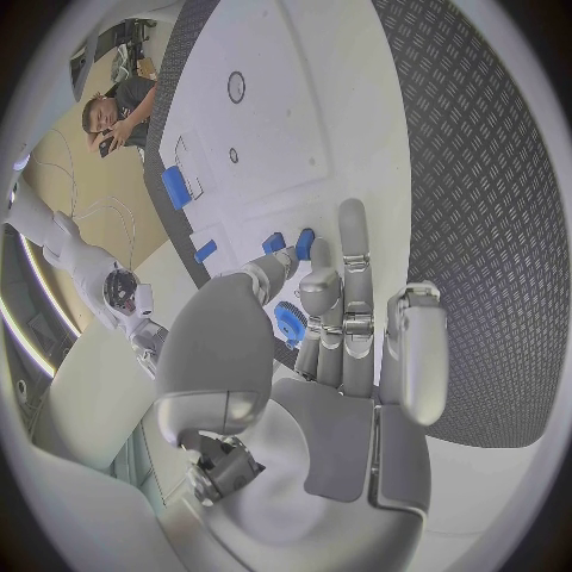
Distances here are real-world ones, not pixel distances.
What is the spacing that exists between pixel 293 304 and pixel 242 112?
0.184 m

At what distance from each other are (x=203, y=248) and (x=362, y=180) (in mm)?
230

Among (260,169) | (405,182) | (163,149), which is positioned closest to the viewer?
(405,182)

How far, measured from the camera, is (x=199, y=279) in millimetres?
514

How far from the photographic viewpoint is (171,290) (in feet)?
4.309

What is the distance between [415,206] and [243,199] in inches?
5.90

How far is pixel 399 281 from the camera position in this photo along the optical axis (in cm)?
10.6

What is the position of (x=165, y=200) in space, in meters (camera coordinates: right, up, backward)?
(-0.350, 0.201, -0.352)

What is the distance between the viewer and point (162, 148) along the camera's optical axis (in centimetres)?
20.5

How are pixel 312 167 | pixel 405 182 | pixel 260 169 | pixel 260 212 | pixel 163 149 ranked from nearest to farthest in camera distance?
pixel 405 182, pixel 312 167, pixel 260 169, pixel 260 212, pixel 163 149

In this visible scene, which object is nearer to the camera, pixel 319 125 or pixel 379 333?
pixel 319 125

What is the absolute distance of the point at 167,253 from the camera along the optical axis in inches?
49.48

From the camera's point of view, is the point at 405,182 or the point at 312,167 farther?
the point at 312,167

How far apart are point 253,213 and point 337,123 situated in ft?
0.364

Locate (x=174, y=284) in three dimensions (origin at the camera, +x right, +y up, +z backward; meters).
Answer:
(-1.103, 0.040, -1.335)

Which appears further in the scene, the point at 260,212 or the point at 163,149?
the point at 163,149

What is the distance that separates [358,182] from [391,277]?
6.2cm

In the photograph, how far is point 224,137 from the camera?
0.120m

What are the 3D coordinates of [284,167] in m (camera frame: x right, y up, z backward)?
(-0.003, 0.072, -0.106)

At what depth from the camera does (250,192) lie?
0.140 metres

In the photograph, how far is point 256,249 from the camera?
0.633 ft

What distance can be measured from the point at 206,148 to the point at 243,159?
0.069 meters

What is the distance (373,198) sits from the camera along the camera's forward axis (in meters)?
0.087
